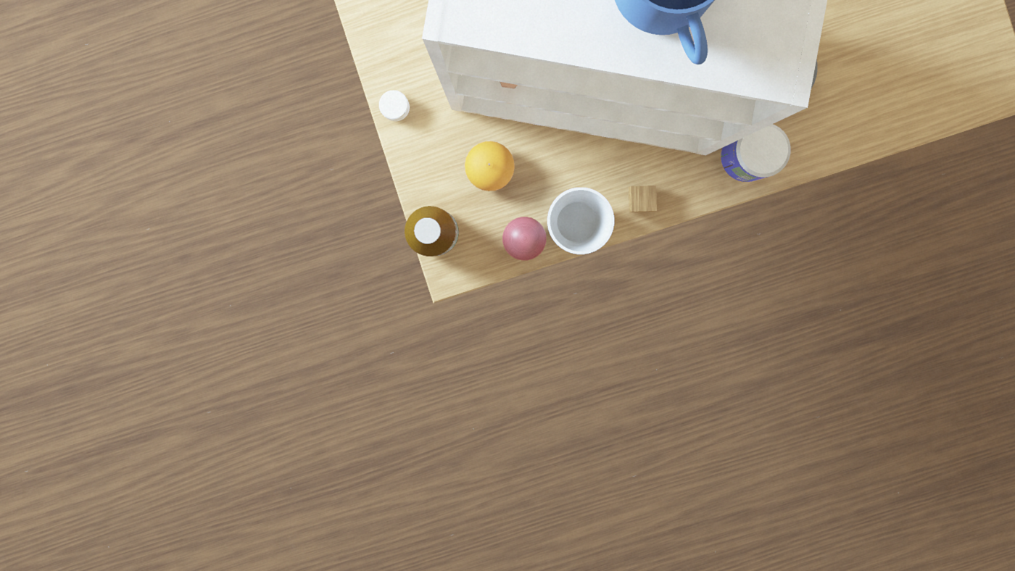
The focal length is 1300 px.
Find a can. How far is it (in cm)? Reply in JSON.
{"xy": [757, 154], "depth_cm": 156.8}
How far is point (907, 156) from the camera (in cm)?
249.9
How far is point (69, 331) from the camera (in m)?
2.51
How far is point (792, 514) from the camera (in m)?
2.52
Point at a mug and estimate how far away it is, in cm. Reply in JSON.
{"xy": [670, 22], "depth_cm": 104.8}
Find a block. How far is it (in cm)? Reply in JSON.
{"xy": [642, 198], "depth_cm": 165.9}
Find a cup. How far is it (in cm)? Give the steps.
Location: (581, 220)
Edge pixels: (547, 221), (613, 221)
Apparent size = 613 - 547 = 66 px
Physical size: about 8.6 cm
Distance = focal length * physical size / apparent size = 1300 * 8.6 / 66 = 169.4 cm
